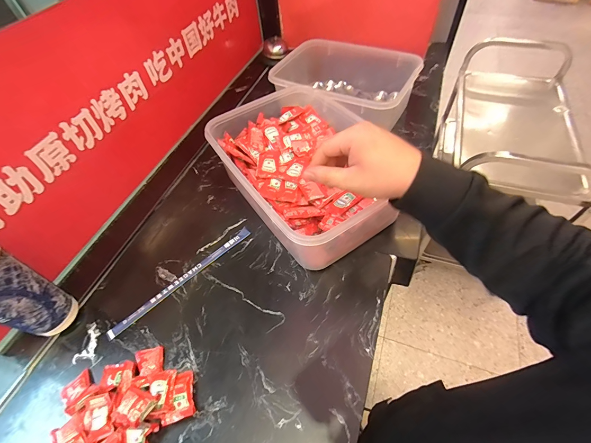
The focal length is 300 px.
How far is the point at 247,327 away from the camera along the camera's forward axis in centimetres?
43.5

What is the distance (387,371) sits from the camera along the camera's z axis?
1403mm

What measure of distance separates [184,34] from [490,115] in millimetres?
1435

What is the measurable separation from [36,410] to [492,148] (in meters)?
1.846

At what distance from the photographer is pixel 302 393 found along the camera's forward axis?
1.233ft

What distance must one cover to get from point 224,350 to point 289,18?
0.922 metres

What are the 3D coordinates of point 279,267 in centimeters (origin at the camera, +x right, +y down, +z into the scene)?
(-2.7, 7.7, 48.8)

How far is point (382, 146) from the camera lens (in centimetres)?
31.9

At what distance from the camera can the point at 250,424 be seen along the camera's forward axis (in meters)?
0.362

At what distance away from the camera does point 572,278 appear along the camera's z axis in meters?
0.283

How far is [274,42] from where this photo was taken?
0.883 metres

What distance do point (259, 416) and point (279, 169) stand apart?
0.379 meters

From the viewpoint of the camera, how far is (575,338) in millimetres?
240

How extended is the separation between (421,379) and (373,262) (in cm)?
120.8

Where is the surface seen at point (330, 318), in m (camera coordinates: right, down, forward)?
(0.051, 0.142, 0.430)

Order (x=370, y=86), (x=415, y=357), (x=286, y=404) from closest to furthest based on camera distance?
(x=286, y=404) → (x=370, y=86) → (x=415, y=357)

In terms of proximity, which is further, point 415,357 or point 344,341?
point 415,357

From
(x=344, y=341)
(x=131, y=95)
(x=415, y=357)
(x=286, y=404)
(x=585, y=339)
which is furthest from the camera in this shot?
(x=415, y=357)

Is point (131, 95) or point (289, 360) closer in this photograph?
point (289, 360)

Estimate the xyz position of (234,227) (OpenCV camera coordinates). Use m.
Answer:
(-0.111, 0.011, 0.539)

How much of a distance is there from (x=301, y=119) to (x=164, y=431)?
560 mm

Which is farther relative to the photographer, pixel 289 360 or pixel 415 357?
pixel 415 357

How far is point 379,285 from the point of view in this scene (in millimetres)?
454
